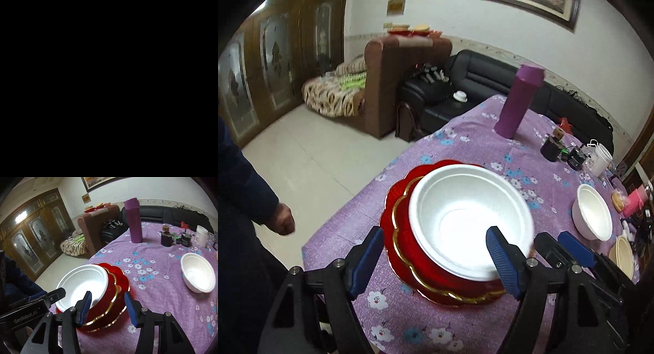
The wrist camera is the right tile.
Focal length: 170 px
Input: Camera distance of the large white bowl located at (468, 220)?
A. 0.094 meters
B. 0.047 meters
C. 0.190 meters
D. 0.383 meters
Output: C
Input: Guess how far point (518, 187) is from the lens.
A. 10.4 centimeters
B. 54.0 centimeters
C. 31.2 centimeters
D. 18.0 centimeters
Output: C
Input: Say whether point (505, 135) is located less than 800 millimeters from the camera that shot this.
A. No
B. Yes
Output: B
